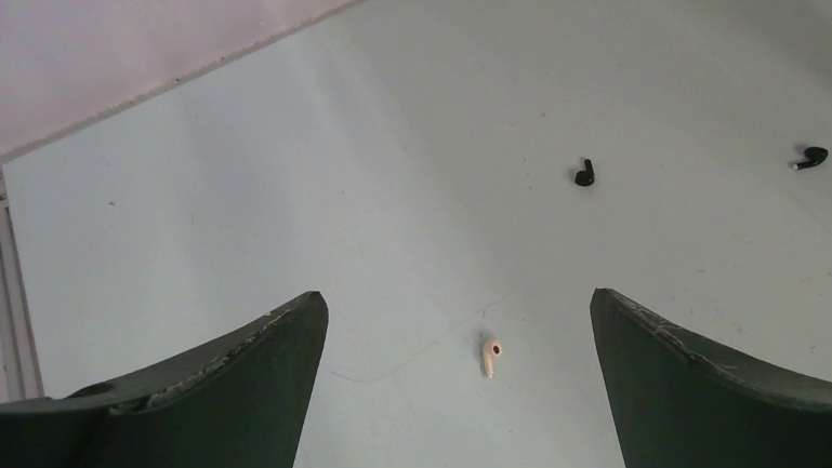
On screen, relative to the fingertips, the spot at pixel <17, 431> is lower.
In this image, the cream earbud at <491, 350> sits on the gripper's right.
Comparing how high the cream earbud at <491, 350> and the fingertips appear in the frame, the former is lower.
